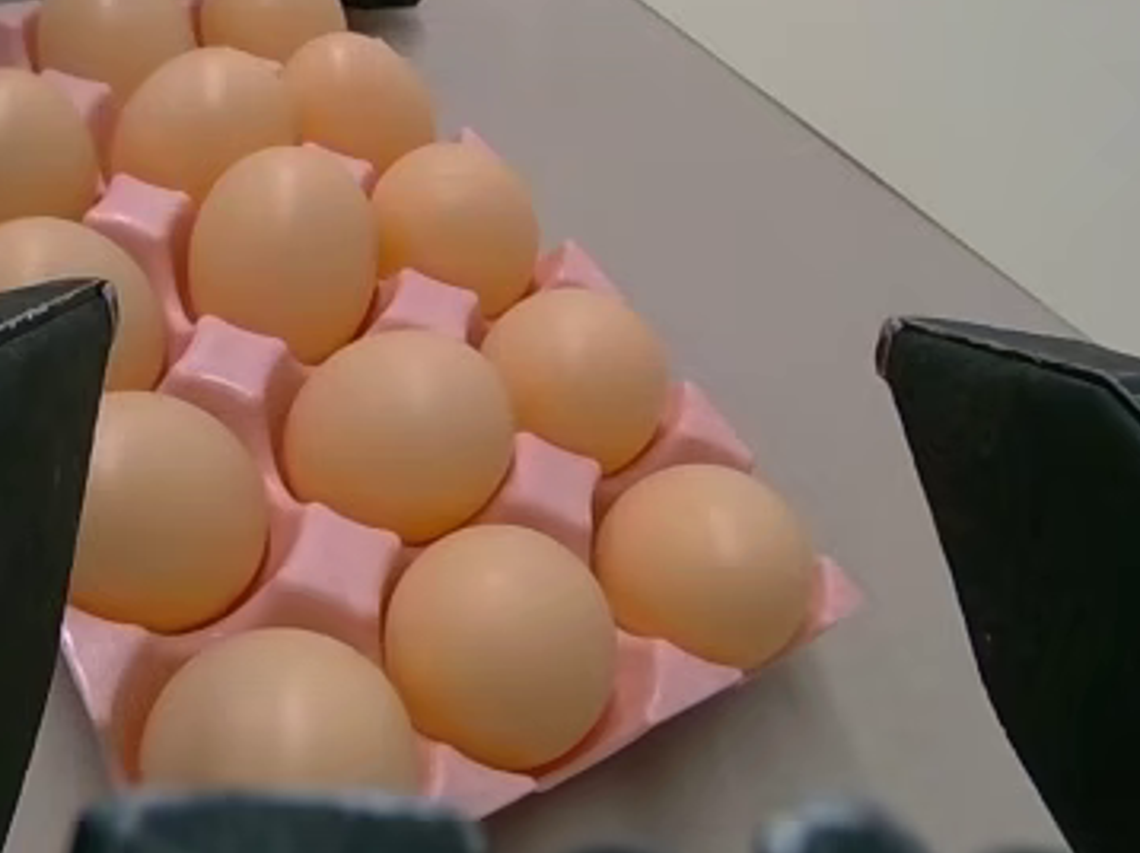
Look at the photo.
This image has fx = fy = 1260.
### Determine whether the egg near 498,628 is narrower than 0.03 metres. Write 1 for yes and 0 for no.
0

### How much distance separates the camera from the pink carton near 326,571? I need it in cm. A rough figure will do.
Roughly 21 centimetres from the viewpoint.

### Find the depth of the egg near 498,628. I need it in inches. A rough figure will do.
About 8 inches.

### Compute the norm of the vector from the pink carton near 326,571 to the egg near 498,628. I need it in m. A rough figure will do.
Best guess: 0.03 metres.

